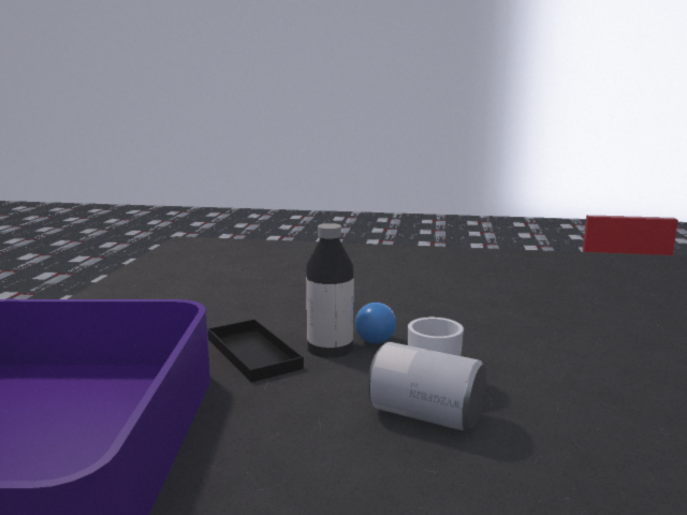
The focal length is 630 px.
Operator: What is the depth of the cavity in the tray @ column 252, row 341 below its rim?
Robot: about 15 mm
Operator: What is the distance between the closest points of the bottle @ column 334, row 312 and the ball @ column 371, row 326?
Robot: about 7 mm
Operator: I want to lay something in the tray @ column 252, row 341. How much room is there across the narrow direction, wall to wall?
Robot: about 69 mm
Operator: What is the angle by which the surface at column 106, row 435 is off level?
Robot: about 0°
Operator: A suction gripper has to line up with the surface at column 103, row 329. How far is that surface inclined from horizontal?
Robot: about 90°
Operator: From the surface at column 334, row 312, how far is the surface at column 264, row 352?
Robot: about 113 mm
